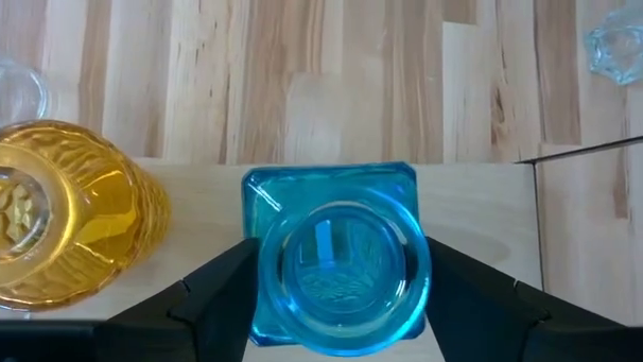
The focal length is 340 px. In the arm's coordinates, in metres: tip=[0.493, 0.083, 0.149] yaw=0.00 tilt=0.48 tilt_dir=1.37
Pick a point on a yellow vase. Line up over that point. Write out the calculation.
Yellow vase: at (69, 207)
Going straight down, the gripper lands at: (342, 253)
Gap right in the image ~ -0.090 m
Gap up in the image ~ 0.015 m
Image right, in the arm's axes = (cos(yaw), sin(yaw)) = (cos(0.00), sin(0.00)) = (1.000, 0.000)
Image up, in the arm's axes = (-sin(yaw), cos(yaw)) = (0.000, 1.000)
Move = gap right * image right + gap up * image up = -0.090 * (1.000, 0.000) + 0.015 * (0.000, 1.000) = (-0.090, 0.015) m
Goal = tip + move = (0.493, 0.083) + (-0.090, 0.015) = (0.403, 0.098) m
Length of the move = sqrt((-0.090)**2 + 0.015**2) = 0.091 m
Lined up already (within 0.02 m)? 0.091 >= 0.02, so no
